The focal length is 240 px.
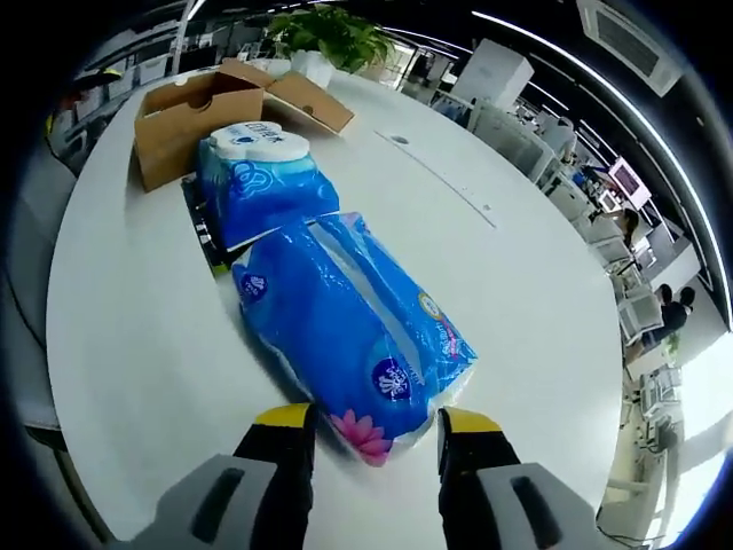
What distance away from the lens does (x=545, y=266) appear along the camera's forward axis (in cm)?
33.8

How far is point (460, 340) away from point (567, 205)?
115.35 inches

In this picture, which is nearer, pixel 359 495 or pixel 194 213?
pixel 359 495

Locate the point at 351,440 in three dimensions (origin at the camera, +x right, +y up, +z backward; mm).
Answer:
(-12, -66, -96)

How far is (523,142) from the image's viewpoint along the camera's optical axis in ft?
2.293

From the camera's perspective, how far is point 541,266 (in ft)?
1.081

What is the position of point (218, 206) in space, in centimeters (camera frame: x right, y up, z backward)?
(-11.7, 6.5, -14.0)

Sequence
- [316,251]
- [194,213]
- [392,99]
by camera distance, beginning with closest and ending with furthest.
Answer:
[316,251]
[194,213]
[392,99]

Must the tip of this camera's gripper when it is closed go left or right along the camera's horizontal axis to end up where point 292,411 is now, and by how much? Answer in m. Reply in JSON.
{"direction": "left", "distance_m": 0.049}

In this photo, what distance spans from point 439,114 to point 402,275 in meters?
1.023

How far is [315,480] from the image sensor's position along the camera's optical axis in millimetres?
105

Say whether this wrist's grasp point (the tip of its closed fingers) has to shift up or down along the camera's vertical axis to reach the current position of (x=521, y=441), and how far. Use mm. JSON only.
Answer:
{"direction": "down", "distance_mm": 75}

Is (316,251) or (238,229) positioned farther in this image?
(238,229)

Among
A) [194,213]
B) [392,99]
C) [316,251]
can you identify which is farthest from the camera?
[392,99]

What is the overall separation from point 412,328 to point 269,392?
0.303 ft

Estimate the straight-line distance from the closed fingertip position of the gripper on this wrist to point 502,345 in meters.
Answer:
0.134

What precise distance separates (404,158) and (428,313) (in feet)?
1.086

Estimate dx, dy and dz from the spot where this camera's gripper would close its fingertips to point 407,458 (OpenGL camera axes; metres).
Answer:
(0.007, -0.050, -0.001)

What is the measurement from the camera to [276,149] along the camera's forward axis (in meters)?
0.137

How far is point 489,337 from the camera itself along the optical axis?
0.207 m

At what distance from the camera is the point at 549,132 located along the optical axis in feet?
5.065

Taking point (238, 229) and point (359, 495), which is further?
point (238, 229)

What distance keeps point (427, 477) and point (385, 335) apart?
110mm

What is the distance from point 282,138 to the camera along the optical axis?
150mm

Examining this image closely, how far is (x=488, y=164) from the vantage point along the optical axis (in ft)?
1.796

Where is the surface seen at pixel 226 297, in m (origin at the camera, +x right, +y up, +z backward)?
(-0.105, -0.002, -0.144)

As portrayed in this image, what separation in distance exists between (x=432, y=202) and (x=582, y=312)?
33.7cm
